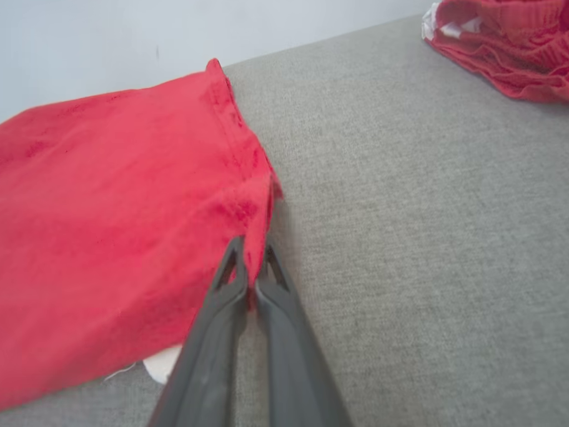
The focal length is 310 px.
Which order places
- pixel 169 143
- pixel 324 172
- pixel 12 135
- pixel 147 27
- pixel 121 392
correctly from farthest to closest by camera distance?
pixel 147 27 > pixel 12 135 > pixel 169 143 > pixel 324 172 > pixel 121 392

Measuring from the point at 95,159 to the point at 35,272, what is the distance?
0.10 metres

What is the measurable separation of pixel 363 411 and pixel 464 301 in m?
0.06

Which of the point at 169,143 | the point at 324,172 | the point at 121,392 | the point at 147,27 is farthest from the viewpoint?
the point at 147,27

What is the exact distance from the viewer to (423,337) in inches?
4.50

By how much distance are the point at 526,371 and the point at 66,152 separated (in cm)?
32.1

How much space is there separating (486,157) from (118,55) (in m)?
0.56

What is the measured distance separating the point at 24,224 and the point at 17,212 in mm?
16

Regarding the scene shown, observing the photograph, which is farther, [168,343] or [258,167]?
[258,167]

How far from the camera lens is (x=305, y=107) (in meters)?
0.23

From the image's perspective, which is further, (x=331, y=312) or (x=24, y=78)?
(x=24, y=78)

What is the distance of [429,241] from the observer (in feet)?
0.46

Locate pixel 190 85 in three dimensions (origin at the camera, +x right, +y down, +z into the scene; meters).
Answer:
(-0.088, -0.119, 0.289)

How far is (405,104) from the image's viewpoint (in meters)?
0.21

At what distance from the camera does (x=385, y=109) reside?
8.35 inches

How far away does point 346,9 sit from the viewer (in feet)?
1.63

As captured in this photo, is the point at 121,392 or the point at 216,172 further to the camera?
the point at 216,172

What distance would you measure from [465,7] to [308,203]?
0.614 ft

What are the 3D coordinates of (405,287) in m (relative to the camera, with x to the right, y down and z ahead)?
(0.049, 0.030, 0.127)

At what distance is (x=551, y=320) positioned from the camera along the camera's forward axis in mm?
111

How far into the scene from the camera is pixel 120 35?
49.1 cm

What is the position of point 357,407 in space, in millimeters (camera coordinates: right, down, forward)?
(25, 67, 103)

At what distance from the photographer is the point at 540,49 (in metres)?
0.18
